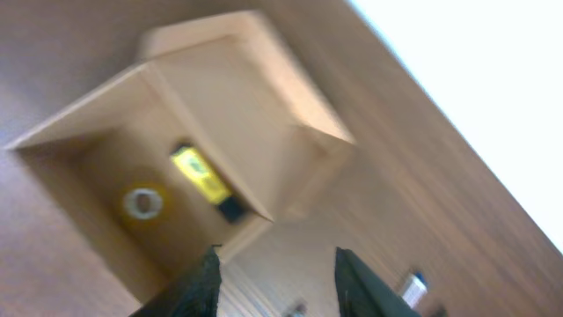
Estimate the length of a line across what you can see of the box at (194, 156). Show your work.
Physical size ≈ 19.7 cm
Opposite edges: (126, 70), (257, 235)
Apparent size = sqrt((257 - 126)^2 + (235 - 70)^2) = 211 px
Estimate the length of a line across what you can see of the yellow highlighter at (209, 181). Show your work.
Physical size ≈ 3.0 cm
Opposite edges: (198, 191), (217, 175)
Apparent size = sqrt((217 - 198)^2 + (191 - 175)^2) = 25 px
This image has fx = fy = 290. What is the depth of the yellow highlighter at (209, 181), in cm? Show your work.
Depth = focal length * physical size / apparent size = 290 * 3.0 / 25 = 34.8 cm
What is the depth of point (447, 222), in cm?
43.4
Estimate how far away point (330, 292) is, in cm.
38.6
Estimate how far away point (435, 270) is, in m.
0.423
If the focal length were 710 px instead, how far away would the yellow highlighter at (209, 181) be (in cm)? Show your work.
Depth = focal length * physical size / apparent size = 710 * 3.0 / 25 = 85.2 cm
